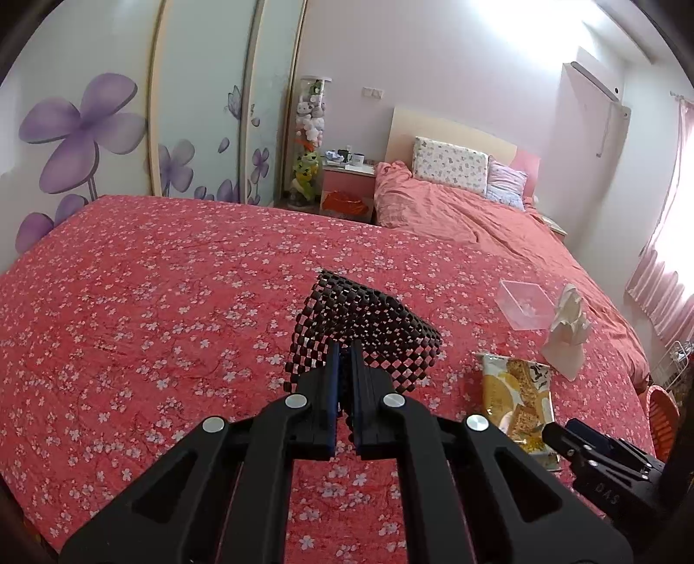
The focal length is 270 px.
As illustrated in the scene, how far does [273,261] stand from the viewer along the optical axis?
1.105 feet

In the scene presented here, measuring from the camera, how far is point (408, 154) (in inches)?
79.38

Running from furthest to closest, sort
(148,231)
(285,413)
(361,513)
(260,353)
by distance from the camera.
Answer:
1. (148,231)
2. (260,353)
3. (361,513)
4. (285,413)

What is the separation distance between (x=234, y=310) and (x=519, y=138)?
275.5 cm

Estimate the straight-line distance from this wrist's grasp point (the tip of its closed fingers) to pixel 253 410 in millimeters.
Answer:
106

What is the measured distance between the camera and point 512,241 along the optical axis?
4.345 ft

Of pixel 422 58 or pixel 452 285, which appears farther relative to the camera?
pixel 422 58

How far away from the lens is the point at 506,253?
1.166 metres

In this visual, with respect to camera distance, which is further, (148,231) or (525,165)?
(525,165)

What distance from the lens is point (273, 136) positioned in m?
1.821

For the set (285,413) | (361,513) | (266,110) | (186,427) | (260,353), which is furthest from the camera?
(266,110)

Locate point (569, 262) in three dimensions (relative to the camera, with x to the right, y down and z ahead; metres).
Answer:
(1.435, -0.130, 1.271)

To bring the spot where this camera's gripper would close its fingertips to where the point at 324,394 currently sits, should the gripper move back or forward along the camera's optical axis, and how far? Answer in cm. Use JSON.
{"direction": "back", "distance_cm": 5.1}

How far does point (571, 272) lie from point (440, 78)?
6.025 feet

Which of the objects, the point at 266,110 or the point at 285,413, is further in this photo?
the point at 266,110

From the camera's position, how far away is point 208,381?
0.190 meters

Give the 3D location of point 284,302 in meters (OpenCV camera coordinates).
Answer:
(-0.065, 0.021, 0.282)

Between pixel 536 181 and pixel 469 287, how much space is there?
100.27 inches

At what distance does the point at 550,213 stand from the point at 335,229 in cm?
294.9

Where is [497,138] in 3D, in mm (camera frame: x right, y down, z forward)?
(1361, -1294, 1857)

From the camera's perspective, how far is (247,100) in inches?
47.31

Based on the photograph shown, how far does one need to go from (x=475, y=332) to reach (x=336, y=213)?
6.059ft

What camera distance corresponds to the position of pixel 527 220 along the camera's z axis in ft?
5.653

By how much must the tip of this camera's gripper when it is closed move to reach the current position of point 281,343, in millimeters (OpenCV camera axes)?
(-59, 21, 106)

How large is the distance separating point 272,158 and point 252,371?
209.8 centimetres

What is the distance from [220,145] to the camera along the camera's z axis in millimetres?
1176

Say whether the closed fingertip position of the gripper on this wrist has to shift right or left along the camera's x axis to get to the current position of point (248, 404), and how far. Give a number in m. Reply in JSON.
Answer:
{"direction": "left", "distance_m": 0.075}
